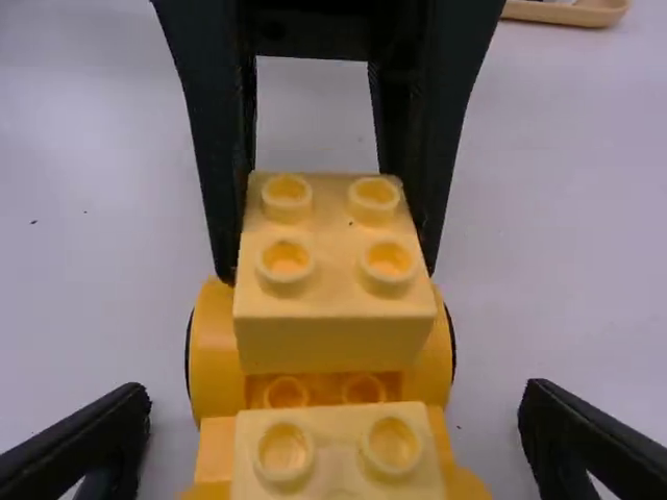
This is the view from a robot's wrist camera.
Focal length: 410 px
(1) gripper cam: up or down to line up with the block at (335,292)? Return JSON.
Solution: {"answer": "up"}
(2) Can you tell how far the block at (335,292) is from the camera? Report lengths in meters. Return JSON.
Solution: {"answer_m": 0.066}
